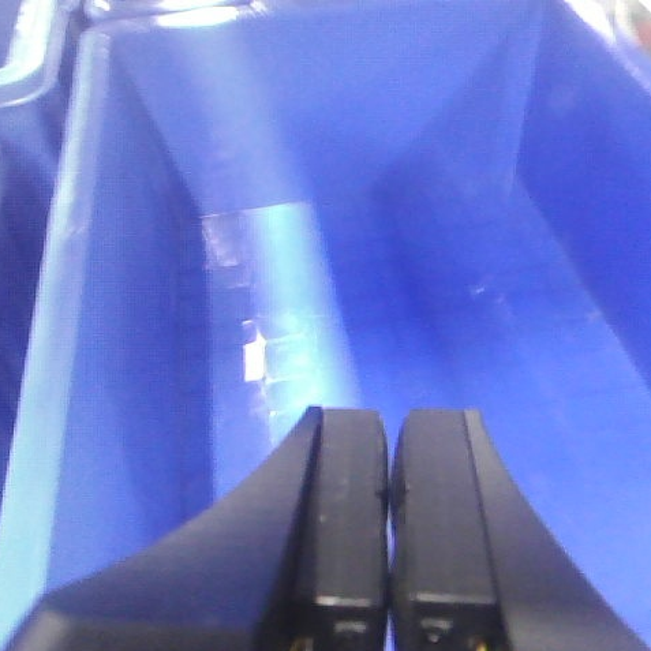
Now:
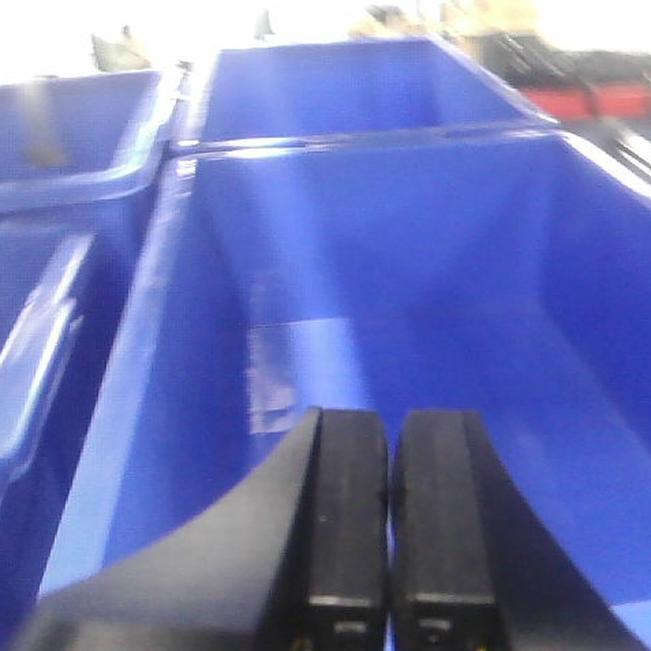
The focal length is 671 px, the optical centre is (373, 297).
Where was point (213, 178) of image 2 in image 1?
[138, 51]
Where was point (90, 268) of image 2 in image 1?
[0, 191]
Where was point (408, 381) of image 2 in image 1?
[378, 278]
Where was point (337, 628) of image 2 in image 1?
moved
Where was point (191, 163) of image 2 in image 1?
[108, 37]
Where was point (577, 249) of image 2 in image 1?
[563, 123]
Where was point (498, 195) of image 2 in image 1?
[475, 58]
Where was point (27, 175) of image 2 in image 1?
out of view
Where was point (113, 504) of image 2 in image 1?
[45, 555]
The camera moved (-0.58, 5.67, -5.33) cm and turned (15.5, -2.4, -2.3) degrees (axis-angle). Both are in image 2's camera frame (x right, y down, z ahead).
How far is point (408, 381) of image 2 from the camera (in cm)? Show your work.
Match in image 1: (378, 278)
Lens distortion: small
With the camera's turn undone = (378, 278) rotated by (-15.5, 2.4, 2.3) degrees = (404, 464)
Shift in y = 464 - 381 = 83 px
Pixels from centre = 464 - 297 = 167 px
Depth = (focal length × move down - pixels from centre × move ahead) / shift = (671 × 5.67 - 167 × (-5.33)) / 83 = (3804.57 - (-890.11)) / 83 = 4694.68 / 83 = 56.6 cm
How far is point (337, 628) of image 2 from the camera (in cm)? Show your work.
Match in image 1: it moved, so can't triangulate
Estimated depth ≈ 8.1 cm
